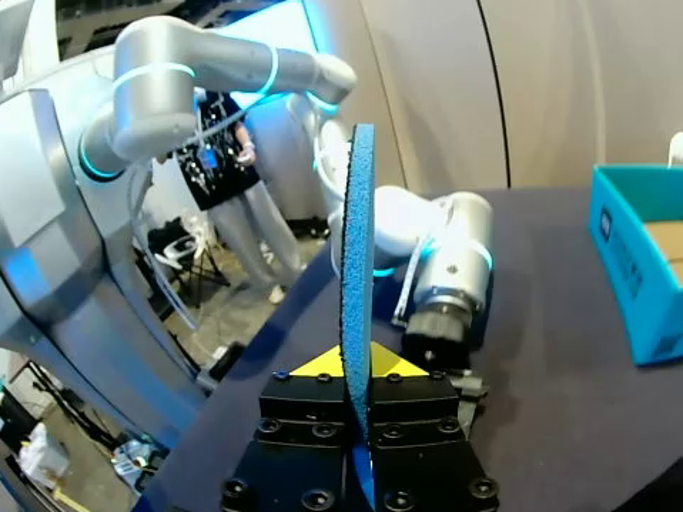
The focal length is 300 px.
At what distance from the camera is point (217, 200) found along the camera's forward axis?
1.643 meters

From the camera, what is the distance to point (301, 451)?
0.066 meters

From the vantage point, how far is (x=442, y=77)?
1.314 metres

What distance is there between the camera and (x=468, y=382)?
28.2cm

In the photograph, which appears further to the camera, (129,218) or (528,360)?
(129,218)

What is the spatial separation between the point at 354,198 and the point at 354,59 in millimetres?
1973

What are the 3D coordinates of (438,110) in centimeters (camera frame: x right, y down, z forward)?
(53.1, -80.2, 146.0)

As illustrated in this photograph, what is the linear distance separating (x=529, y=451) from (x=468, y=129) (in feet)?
4.993

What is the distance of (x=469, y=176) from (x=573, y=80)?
84.2cm

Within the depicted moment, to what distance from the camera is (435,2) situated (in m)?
1.053

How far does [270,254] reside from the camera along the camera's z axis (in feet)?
8.123

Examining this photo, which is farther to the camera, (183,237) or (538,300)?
(183,237)

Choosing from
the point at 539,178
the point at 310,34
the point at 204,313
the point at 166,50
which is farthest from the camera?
the point at 204,313

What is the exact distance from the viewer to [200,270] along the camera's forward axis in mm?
2184

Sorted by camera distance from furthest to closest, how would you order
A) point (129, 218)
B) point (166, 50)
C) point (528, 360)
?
point (129, 218) → point (528, 360) → point (166, 50)

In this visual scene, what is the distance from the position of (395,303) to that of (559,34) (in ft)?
5.137

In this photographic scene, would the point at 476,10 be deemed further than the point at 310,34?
No

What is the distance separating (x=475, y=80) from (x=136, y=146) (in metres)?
1.464

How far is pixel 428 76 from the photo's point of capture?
1.373 meters

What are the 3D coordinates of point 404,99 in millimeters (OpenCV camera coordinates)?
(369, -940, 1600)

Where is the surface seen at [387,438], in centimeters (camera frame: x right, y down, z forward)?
(1.2, 5.0, 7.1)

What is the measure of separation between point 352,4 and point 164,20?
5.705 ft

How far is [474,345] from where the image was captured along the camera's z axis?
393 mm
